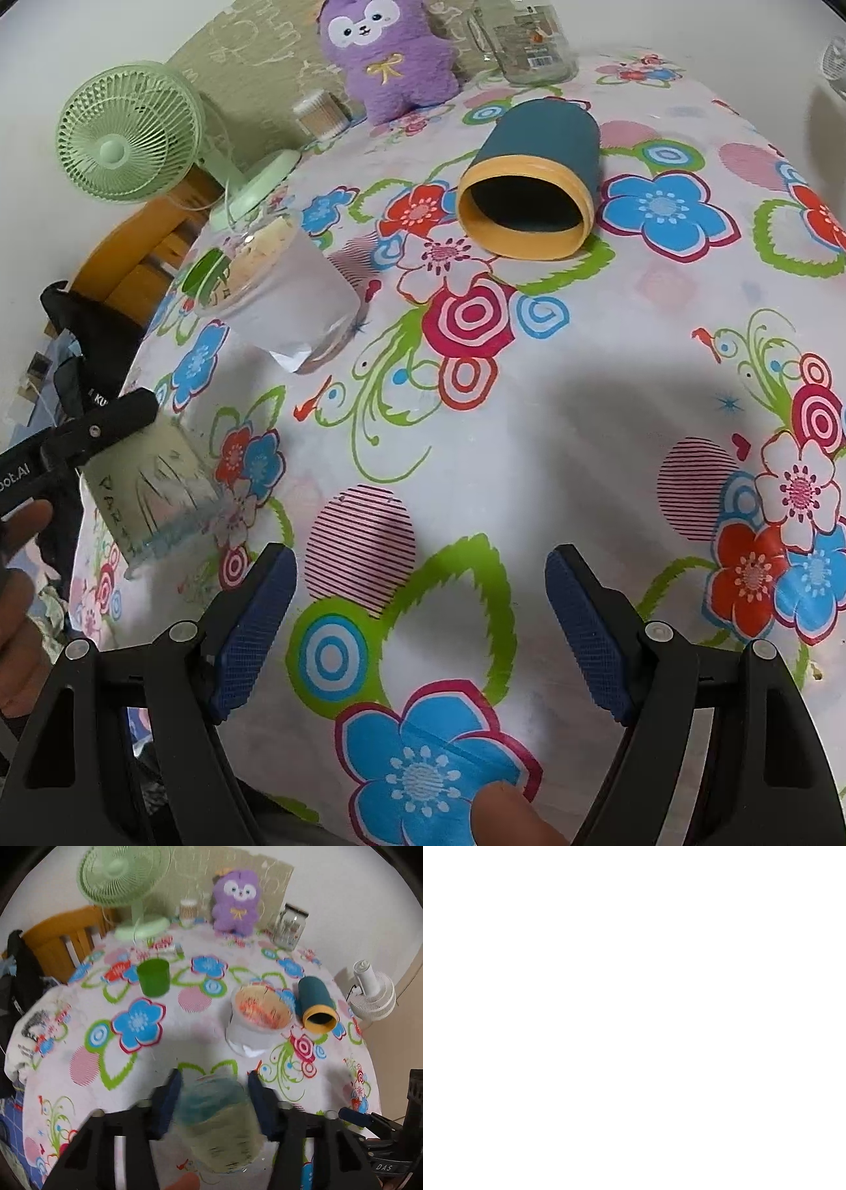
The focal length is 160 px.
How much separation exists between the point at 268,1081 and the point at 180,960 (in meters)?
0.277

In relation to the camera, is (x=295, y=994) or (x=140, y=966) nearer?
(x=140, y=966)

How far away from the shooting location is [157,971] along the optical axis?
24.6cm

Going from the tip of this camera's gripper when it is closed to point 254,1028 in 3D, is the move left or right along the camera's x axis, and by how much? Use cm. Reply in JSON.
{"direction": "right", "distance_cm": 4.1}

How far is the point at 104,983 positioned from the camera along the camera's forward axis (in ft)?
0.834

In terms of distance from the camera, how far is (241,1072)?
0.202 metres

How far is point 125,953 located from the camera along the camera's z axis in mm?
311

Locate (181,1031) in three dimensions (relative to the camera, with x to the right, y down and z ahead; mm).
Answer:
(-42, 2, 223)

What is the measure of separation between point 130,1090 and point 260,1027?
0.546 ft

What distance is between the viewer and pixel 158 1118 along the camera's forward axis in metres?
0.068

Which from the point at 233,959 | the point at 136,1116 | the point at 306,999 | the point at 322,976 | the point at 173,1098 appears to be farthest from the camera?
the point at 322,976

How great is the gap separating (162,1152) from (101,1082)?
0.114 m

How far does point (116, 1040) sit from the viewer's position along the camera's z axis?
20.1 cm

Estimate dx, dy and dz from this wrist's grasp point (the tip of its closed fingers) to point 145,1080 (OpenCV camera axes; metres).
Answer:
(-0.083, 0.026, 0.049)

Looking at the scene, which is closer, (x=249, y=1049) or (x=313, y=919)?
(x=249, y=1049)

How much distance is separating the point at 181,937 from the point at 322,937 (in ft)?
1.862

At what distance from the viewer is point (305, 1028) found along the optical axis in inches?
10.02

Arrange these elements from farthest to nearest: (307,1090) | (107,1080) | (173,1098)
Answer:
1. (307,1090)
2. (107,1080)
3. (173,1098)

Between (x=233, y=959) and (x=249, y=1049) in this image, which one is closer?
(x=249, y=1049)

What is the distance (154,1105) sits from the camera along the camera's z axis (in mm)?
75

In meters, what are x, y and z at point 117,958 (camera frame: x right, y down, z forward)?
(-0.218, -0.165, 0.299)

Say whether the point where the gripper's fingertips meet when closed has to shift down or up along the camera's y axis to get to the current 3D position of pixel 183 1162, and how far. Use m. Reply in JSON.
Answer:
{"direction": "down", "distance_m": 0.111}

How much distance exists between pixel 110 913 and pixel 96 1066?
0.502 m

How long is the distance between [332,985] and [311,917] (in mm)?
301

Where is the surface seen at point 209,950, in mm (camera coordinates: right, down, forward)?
(-8, -187, 345)

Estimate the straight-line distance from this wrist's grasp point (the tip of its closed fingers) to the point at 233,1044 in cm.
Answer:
8.3

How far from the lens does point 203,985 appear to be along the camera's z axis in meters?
0.276
